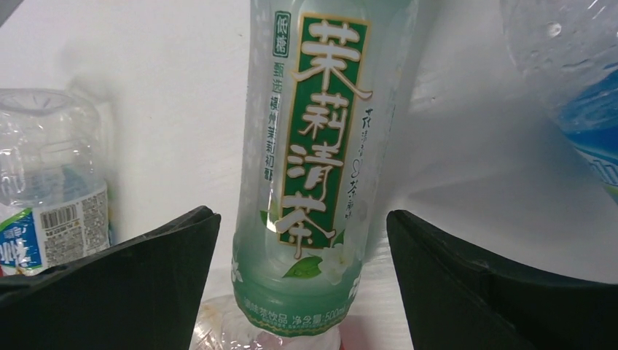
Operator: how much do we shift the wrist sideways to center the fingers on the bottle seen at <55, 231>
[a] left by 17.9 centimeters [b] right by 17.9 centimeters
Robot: [a]
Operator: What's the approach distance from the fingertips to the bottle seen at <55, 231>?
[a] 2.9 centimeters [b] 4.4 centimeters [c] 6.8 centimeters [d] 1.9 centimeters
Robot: [a]
